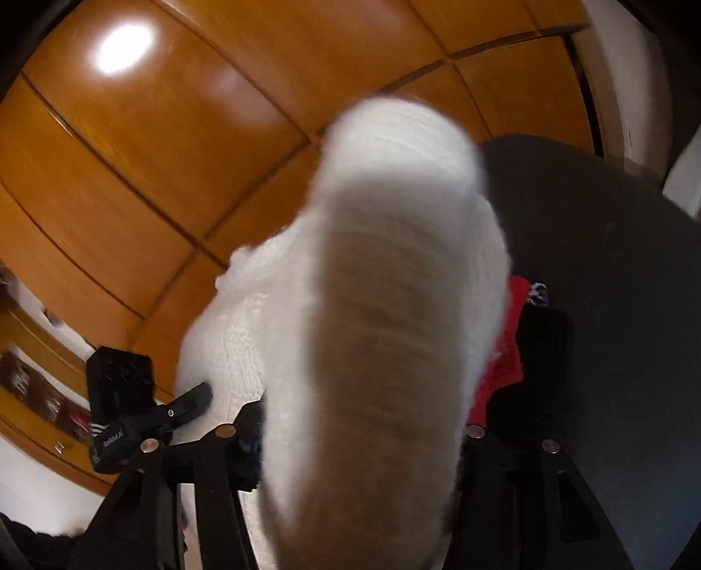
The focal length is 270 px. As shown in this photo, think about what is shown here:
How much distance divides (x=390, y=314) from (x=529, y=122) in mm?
789

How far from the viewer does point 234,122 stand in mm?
460

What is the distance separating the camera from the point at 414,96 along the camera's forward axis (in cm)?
46.7

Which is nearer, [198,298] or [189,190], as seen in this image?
[189,190]

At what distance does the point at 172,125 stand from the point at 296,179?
355 mm

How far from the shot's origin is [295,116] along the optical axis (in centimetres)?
48.0

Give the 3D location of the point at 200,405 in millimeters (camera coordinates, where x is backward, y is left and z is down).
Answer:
(-169, 113, 75)

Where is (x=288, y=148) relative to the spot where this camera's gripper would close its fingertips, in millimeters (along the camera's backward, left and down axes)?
(-395, 141, -394)

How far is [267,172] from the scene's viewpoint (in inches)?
21.64

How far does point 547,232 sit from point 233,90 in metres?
0.647

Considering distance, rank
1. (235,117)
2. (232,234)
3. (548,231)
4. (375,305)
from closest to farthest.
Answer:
1. (375,305)
2. (548,231)
3. (235,117)
4. (232,234)

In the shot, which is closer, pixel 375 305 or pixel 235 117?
pixel 375 305

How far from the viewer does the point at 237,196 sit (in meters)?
0.570

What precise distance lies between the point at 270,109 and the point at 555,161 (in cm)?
56.0

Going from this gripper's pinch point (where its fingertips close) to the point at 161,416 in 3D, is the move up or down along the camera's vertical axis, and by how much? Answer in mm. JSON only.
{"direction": "down", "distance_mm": 49}

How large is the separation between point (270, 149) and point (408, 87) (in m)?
0.352

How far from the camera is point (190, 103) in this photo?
0.401 metres

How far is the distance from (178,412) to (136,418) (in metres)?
0.040

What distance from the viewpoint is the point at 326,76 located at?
425 mm

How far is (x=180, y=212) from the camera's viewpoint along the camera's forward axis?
0.559 metres

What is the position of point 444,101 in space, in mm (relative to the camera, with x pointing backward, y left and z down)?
(-472, -224, -485)

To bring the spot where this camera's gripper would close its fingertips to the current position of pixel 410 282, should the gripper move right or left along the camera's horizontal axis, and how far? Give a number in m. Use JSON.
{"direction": "right", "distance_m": 0.027}

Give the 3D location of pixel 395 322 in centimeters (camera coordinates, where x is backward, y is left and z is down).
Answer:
(-11.7, -2.0, 0.7)

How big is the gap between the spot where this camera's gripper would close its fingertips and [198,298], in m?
0.750

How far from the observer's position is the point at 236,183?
0.549 meters

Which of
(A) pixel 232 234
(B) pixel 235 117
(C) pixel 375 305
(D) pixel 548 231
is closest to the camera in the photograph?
(C) pixel 375 305

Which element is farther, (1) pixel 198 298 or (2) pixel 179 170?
(1) pixel 198 298
